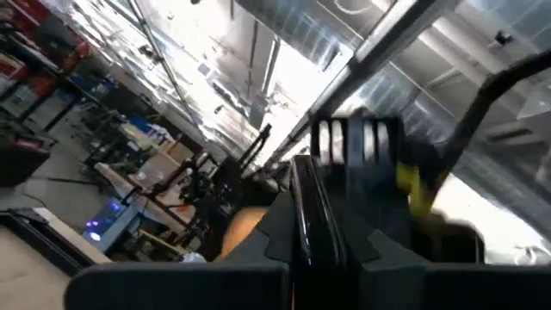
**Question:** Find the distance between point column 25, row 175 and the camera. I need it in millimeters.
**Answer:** 2607 mm

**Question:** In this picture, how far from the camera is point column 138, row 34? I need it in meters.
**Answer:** 4.746 m

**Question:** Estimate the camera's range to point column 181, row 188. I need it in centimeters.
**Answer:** 257.1 cm

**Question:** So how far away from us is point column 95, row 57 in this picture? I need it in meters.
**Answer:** 4.620 m

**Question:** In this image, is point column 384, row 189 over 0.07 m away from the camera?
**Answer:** yes

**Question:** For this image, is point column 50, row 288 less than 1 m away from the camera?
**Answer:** yes

